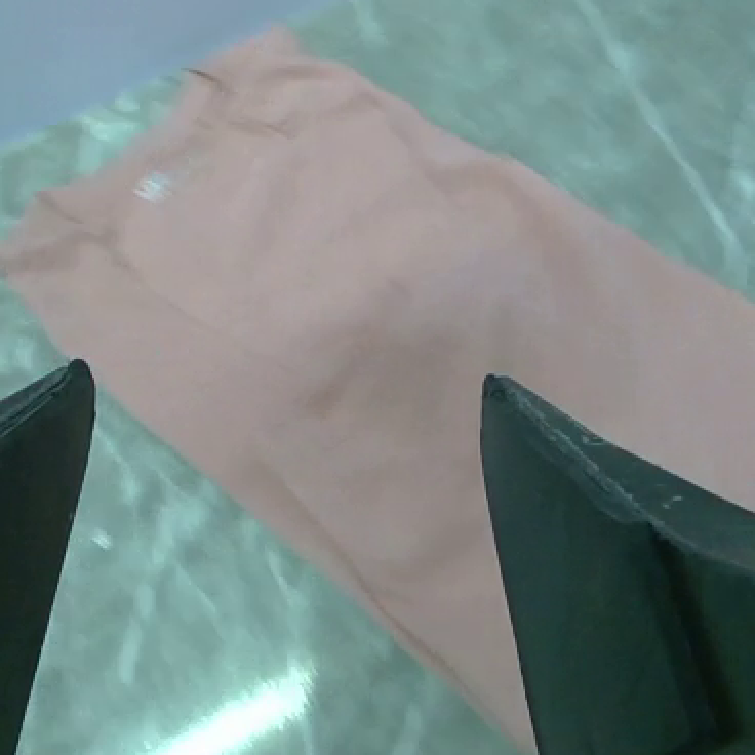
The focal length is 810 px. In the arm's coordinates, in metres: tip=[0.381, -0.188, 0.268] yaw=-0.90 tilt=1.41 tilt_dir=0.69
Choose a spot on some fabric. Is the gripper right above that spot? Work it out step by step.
Fabric: at (300, 277)
Going straight down, the gripper lands at: (361, 614)
Gap right in the picture ≈ -0.032 m
Gap up in the picture ≈ 0.181 m
Picture right, in the arm's axes = (cos(yaw), sin(yaw)) = (cos(-0.90), sin(-0.90)) = (0.622, -0.783)
Picture up, in the arm's axes = (-sin(yaw), cos(yaw)) = (0.783, 0.622)
Move = gap right × picture right + gap up × picture up = -0.032 × (0.622, -0.783) + 0.181 × (0.783, 0.622) = (0.122, 0.138) m
Goal = tip + move = (0.381, -0.188) + (0.122, 0.138) = (0.503, -0.050) m
Distance to move = √(0.122² + 0.138²) = 0.184 m
Lined up (within 0.02 m)? 0.184 ≥ 0.02, so no
